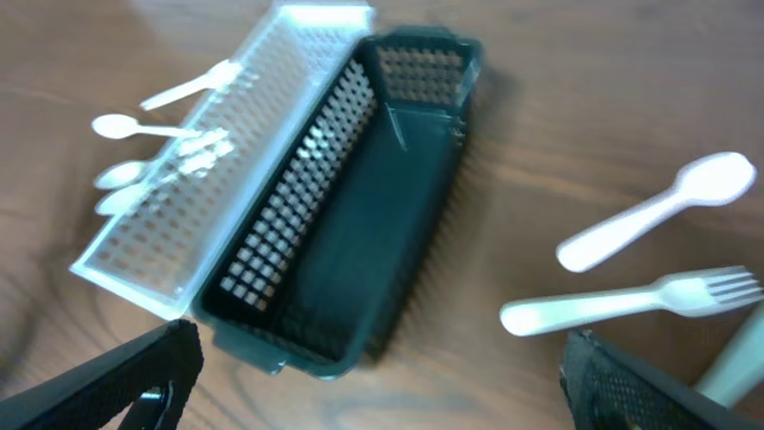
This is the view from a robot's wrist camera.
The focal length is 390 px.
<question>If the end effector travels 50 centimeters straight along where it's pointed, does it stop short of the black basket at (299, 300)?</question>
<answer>Nope</answer>
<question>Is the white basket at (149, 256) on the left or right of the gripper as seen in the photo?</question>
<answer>left</answer>
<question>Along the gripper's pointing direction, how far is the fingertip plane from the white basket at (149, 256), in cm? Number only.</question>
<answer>23.3</answer>
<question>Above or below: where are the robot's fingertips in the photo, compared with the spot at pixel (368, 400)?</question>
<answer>Above</answer>
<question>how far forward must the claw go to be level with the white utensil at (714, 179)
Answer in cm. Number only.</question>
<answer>21.4</answer>
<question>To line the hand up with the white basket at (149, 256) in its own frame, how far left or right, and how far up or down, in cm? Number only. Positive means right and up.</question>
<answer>(-21.2, -11.2)</answer>
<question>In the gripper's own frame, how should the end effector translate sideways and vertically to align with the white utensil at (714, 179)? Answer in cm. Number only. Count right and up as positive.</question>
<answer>(26.2, -3.0)</answer>
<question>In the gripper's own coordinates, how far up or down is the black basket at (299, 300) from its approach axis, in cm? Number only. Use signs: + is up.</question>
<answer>-13.7</answer>
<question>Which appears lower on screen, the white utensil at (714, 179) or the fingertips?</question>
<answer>The fingertips</answer>
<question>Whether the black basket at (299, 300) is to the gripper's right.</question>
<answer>Nope</answer>
